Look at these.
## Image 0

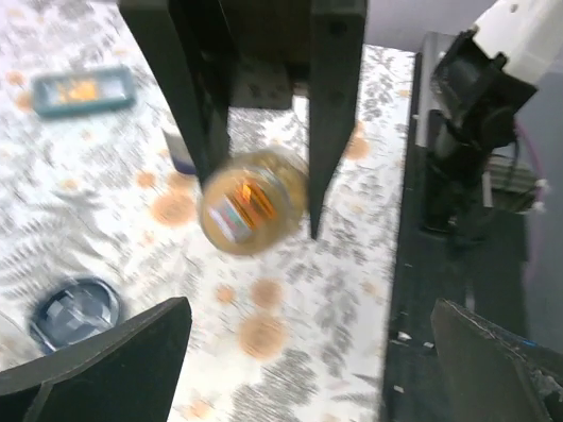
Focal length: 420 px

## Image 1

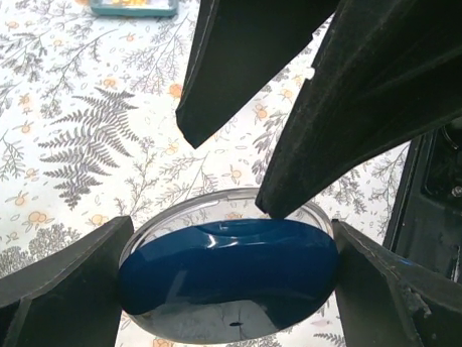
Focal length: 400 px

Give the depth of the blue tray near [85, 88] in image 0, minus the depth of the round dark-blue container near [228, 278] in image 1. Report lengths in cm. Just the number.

40.6

